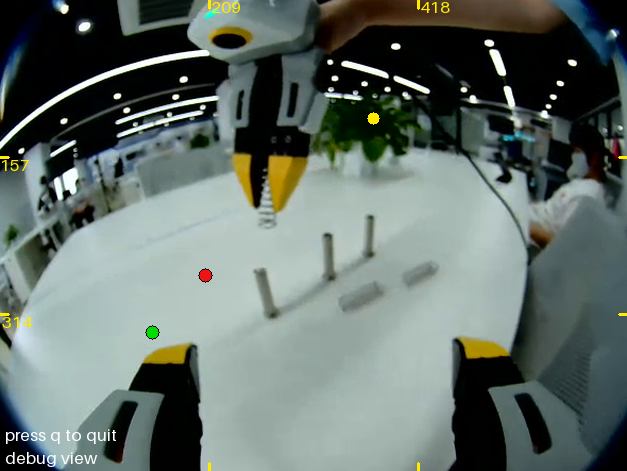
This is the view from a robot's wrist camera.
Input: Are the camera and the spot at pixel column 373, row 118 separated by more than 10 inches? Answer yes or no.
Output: yes
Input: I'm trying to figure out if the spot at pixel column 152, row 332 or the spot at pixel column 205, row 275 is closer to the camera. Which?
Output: the spot at pixel column 152, row 332
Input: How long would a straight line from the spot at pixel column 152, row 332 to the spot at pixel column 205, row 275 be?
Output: around 4.6 inches
